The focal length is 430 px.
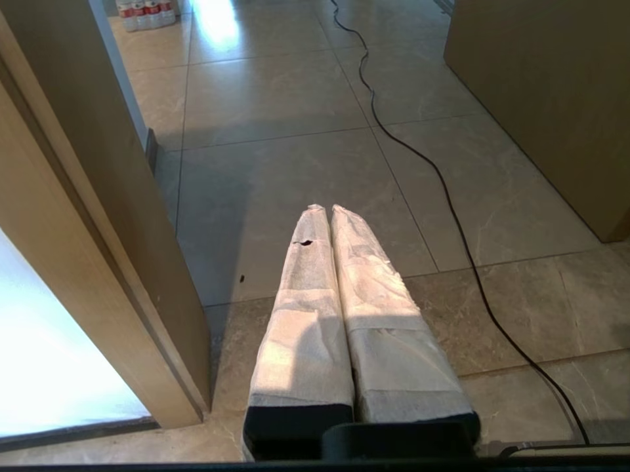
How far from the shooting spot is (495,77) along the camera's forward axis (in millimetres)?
1375

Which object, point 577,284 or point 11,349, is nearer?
point 11,349

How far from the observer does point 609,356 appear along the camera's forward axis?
84.3 cm

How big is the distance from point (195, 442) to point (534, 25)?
1.281 meters

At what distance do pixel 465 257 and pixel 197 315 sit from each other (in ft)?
2.038

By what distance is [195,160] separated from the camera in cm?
129.2

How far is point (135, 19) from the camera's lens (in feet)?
6.543

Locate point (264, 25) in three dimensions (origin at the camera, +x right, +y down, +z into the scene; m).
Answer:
(-0.241, -0.989, 2.025)

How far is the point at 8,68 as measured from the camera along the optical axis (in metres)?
0.297

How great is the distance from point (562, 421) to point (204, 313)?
2.292ft

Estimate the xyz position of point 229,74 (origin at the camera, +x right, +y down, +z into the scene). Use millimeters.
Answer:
(-339, -637, 1688)

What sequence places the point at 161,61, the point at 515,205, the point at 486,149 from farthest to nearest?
the point at 161,61
the point at 486,149
the point at 515,205

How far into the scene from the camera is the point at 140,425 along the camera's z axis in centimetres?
74.0

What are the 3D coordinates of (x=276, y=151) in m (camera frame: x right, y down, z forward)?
(-0.118, -0.256, 1.315)

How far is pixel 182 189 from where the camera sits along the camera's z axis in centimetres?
119.8

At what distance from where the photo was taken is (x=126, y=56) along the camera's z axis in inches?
72.16

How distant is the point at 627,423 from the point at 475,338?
26.8 cm

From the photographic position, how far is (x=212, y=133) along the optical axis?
1.396 meters

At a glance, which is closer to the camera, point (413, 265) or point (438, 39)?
point (413, 265)

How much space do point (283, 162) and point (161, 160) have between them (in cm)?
37.6

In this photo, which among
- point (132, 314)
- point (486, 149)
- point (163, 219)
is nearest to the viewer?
point (132, 314)

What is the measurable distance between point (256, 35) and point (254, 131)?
2.579ft

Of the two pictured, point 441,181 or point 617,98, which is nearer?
point 617,98
